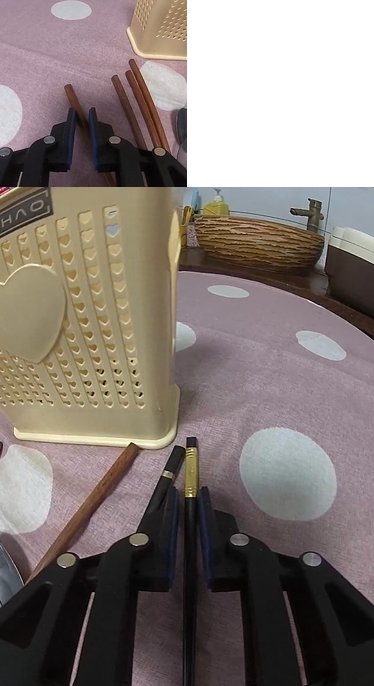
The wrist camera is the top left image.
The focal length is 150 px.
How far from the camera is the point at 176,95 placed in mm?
154

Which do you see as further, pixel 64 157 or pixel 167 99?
pixel 167 99

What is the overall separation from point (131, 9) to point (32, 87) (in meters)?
0.224

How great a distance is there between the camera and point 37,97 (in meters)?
0.135

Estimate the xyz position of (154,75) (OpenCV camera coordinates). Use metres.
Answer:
(0.073, -0.021, 0.165)

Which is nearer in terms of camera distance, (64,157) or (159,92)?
(64,157)

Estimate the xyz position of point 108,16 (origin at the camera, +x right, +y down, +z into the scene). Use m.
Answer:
(0.026, -0.124, 0.213)

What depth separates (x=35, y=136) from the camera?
118mm

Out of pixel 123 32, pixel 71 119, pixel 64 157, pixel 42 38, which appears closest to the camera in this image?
pixel 64 157

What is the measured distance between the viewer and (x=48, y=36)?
0.176 meters

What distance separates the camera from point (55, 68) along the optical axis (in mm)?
153

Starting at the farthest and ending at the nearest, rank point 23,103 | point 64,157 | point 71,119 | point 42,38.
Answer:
point 42,38, point 23,103, point 71,119, point 64,157

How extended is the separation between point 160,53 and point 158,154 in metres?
0.147

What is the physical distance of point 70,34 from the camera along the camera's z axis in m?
0.182

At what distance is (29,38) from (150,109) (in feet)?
0.560

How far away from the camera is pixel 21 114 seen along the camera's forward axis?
0.409 feet

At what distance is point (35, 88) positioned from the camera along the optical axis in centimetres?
13.9

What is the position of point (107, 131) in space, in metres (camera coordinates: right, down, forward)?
(0.009, 0.025, 0.093)

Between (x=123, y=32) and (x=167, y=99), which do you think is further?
(x=123, y=32)

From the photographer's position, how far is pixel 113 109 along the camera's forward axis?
13.9 centimetres

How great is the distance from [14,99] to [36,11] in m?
0.162

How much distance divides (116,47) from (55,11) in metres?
0.123

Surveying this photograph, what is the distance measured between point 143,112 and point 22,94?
12.1 centimetres
